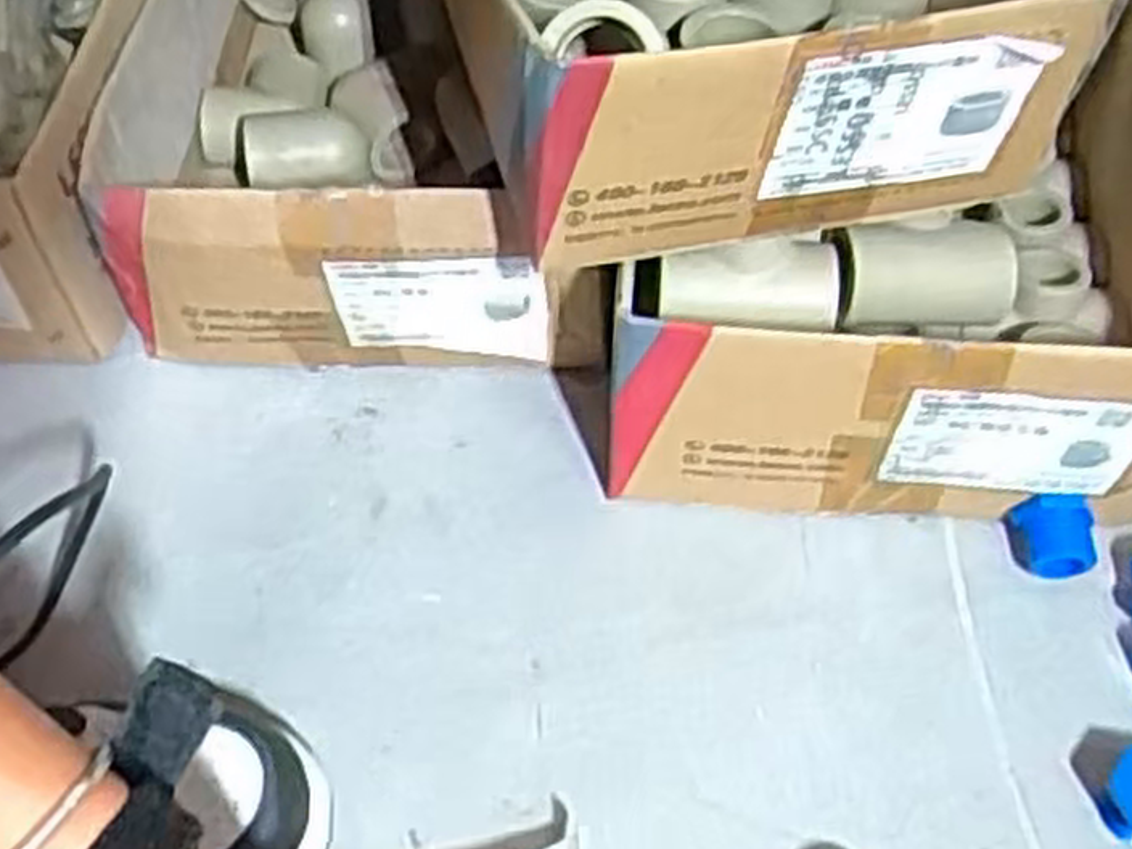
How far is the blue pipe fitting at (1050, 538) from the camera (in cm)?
51.4
